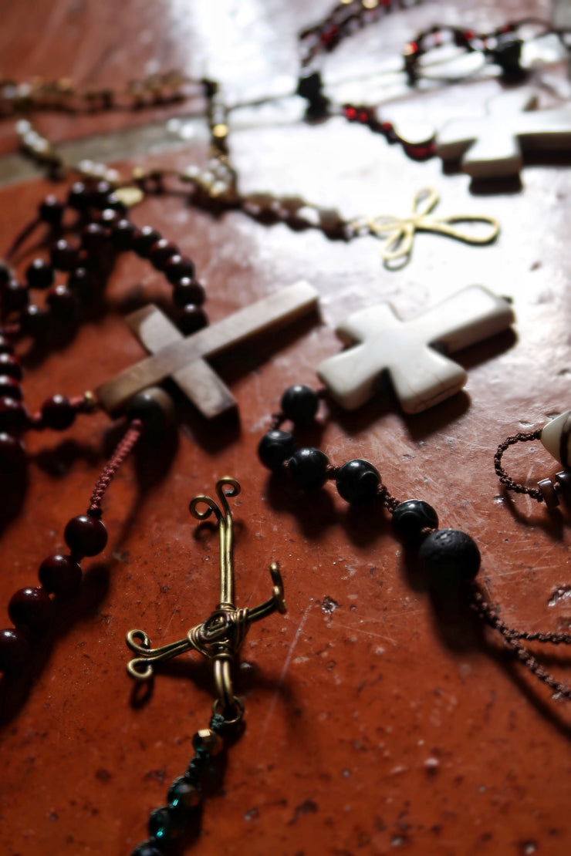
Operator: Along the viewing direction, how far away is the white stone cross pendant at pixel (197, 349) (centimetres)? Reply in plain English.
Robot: The scene depth at the white stone cross pendant at pixel (197, 349) is 23.5cm.
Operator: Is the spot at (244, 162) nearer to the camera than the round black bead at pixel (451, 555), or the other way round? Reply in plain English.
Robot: Weighing the round black bead at pixel (451, 555) against the spot at (244, 162) for camera distance, the nearer is the round black bead at pixel (451, 555).
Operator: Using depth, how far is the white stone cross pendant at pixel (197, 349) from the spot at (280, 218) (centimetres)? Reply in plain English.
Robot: The distance separating the white stone cross pendant at pixel (197, 349) and the spot at (280, 218) is roughly 5.0cm.
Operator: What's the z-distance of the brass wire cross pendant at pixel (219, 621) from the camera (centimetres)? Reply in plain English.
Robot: The range from the camera to the brass wire cross pendant at pixel (219, 621) is 18.7cm.
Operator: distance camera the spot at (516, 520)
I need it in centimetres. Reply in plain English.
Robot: From the look of it, the spot at (516, 520) is 19.6cm from the camera.
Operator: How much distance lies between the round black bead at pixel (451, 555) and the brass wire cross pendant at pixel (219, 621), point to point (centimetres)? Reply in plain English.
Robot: Measured point to point, the round black bead at pixel (451, 555) and the brass wire cross pendant at pixel (219, 621) are 4.1cm apart.
